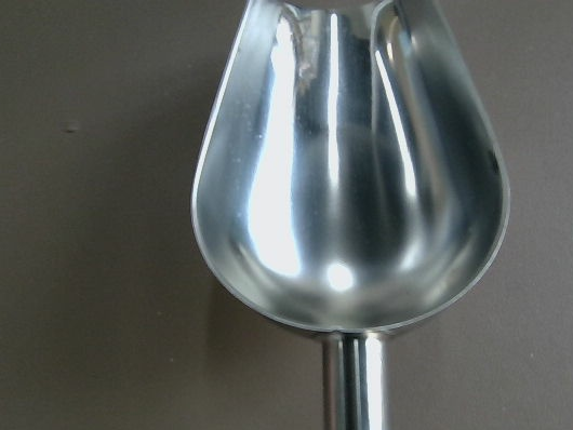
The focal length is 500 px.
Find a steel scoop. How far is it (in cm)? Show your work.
Position in the image: (350, 197)
Edges: (205, 259), (492, 259)
Apparent size = 492 - 205 = 287 px
Actual size ≈ 8.3 cm
Depth = focal length * actual size / apparent size = 500 * 8.3 / 287 = 14.5 cm
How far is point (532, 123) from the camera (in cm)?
22.4
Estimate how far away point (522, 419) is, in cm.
20.3
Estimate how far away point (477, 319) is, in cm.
21.0
